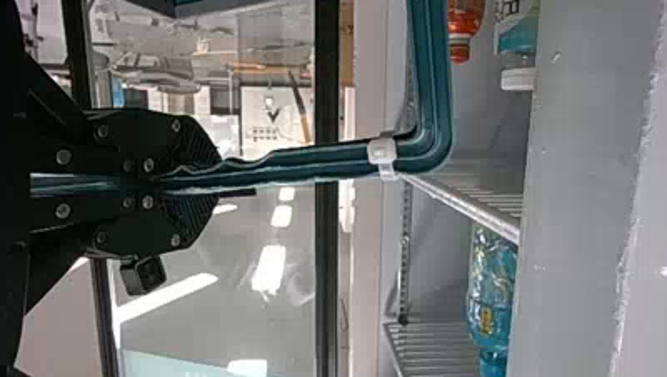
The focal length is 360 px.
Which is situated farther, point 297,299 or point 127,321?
point 127,321

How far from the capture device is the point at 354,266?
627mm

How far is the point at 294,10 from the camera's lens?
60.2cm

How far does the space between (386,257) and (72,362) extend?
5.724 feet

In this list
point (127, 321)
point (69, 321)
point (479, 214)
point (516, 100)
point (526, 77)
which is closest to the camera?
point (479, 214)

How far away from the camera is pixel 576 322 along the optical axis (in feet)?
0.338

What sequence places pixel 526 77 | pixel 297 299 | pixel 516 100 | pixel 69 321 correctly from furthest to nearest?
pixel 69 321 → pixel 297 299 → pixel 516 100 → pixel 526 77

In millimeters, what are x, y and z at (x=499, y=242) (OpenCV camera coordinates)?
(160, 52, 348)

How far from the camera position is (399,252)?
63.1cm

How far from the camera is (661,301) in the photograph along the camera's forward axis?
85mm

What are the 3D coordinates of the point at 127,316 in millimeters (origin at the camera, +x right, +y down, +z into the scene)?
(-447, 277, 783)

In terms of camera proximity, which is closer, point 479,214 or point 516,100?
point 479,214

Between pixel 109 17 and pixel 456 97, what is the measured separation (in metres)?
0.655

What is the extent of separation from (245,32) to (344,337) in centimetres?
58.6

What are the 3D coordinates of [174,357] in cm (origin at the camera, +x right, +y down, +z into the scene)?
(-34.1, 36.3, 77.4)

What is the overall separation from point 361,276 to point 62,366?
5.746 feet

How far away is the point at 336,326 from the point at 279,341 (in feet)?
0.452

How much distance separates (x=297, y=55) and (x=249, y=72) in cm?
9.4

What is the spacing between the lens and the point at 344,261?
25.93 inches

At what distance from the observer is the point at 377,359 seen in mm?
662

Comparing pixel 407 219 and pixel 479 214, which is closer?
pixel 479 214

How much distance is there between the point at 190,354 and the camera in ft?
2.502

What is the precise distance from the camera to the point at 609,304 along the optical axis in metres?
0.092
